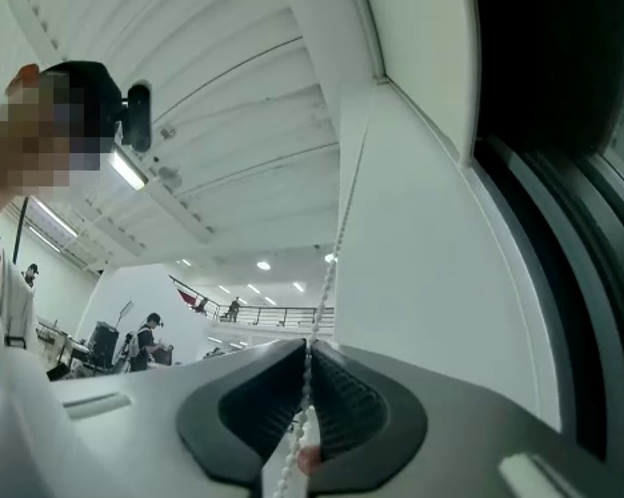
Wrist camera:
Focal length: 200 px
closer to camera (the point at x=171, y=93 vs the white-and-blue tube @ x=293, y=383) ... Not in view
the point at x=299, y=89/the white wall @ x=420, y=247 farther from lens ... The point at x=299, y=89
